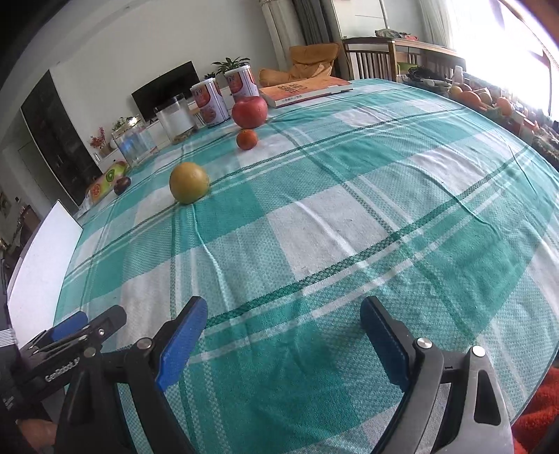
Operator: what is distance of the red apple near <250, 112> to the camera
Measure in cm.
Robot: 32.7 centimetres
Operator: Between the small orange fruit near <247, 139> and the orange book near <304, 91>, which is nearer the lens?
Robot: the small orange fruit
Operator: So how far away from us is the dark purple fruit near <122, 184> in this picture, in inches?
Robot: 14.2 inches
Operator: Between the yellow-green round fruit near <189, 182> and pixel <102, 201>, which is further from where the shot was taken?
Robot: pixel <102, 201>
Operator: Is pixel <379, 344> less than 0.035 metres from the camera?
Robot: no
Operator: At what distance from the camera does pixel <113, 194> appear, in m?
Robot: 0.386 metres
